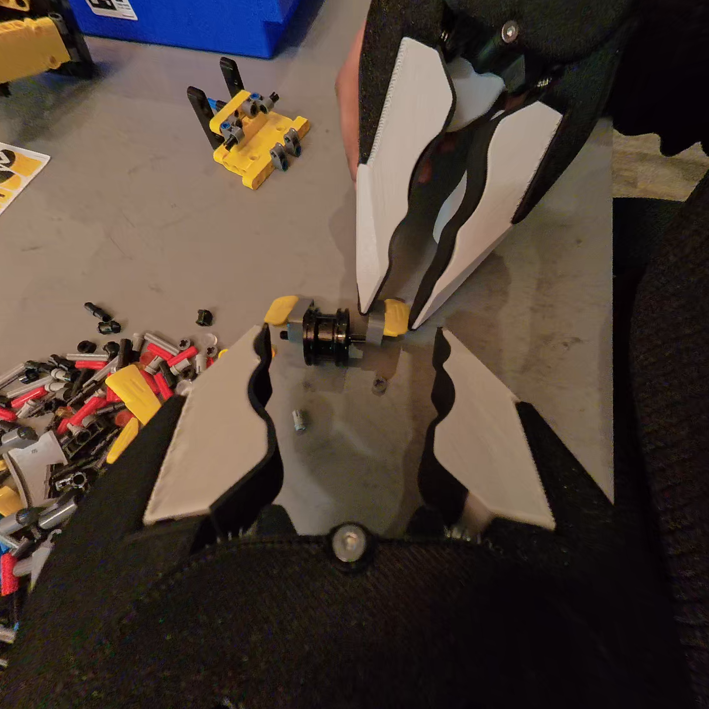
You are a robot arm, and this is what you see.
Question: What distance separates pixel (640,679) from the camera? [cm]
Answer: ~4.1 cm

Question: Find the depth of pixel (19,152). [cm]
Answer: ~22.1 cm

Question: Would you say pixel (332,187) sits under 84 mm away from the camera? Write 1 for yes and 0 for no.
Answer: 0

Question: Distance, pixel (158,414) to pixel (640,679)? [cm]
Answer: ~10.7 cm

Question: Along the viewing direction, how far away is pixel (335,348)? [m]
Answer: ~0.142 m

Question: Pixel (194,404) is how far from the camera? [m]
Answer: ~0.086 m

